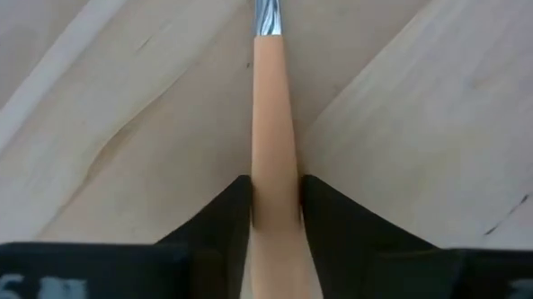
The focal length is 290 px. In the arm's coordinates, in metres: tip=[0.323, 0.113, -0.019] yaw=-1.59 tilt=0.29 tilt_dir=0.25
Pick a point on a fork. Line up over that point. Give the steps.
Fork: pixel (270, 137)
Where the gripper would land: (274, 191)
Gap right in the image ≈ -0.001 m
Gap up in the image ≈ 0.021 m
Image right, in the arm's axes = (cos(yaw), sin(yaw)) = (cos(-1.59), sin(-1.59)) = (-0.019, -1.000)
Image up, in the arm's axes = (-sin(yaw), cos(yaw)) = (1.000, -0.019)
Move = gap right * image right + gap up * image up = -0.001 * (-0.019, -1.000) + 0.021 * (1.000, -0.019) = (0.021, 0.001) m
New position = tip + move = (0.323, 0.113) + (0.021, 0.001) = (0.344, 0.114) m
Length of the move = sqrt(0.021^2 + 0.001^2) = 0.021 m
Already lined up (within 0.02 m)? 0.021 >= 0.02, so no
